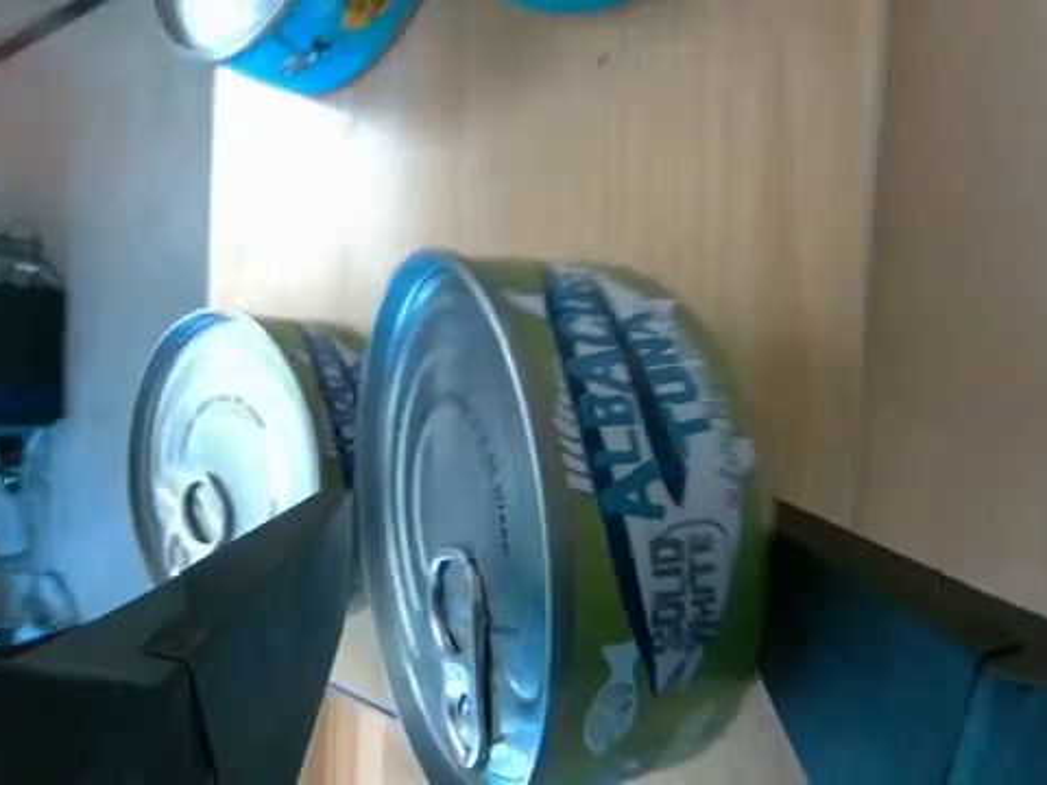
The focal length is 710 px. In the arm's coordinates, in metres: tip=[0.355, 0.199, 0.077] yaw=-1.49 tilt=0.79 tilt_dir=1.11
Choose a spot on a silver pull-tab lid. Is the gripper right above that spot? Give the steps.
Silver pull-tab lid: pixel (430, 524)
Spot straight below the gripper: (545, 522)
Offset right in the picture ≈ -0.012 m
Offset up in the picture ≈ 0.000 m
Picture right, in the arm's axes = (cos(yaw), sin(yaw)) = (cos(-1.49), sin(-1.49)) = (0.081, -0.997)
Picture up, in the arm's axes = (-sin(yaw), cos(yaw)) = (0.997, 0.081)
Move = offset right · picture right + offset up · picture up = -0.012 · (0.081, -0.997) + 0.000 · (0.997, 0.081) = (-0.001, 0.012) m
Goal = tip + move = (0.355, 0.199) + (-0.001, 0.012) = (0.354, 0.211) m
Distance to move = √((-0.001)² + 0.012²) = 0.012 m
Lined up (within 0.02 m)? 0.012 < 0.02, so yes
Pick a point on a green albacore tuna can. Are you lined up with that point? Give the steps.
Green albacore tuna can: pixel (627, 437)
Spot straight below the gripper: (545, 522)
Offset right in the picture ≈ 0.023 m
Offset up in the picture ≈ 0.013 m
Picture right, in the arm's axes = (cos(yaw), sin(yaw)) = (cos(-1.49), sin(-1.49)) = (0.081, -0.997)
Picture up, in the arm's axes = (-sin(yaw), cos(yaw)) = (0.997, 0.081)
Move = offset right · picture right + offset up · picture up = 0.023 · (0.081, -0.997) + 0.013 · (0.997, 0.081) = (0.015, -0.022) m
Goal = tip + move = (0.355, 0.199) + (0.015, -0.022) = (0.370, 0.177) m
Distance to move = √(0.015² + (-0.022)²) = 0.027 m
Lined up (within 0.02 m)? 0.027 ≥ 0.02, so no
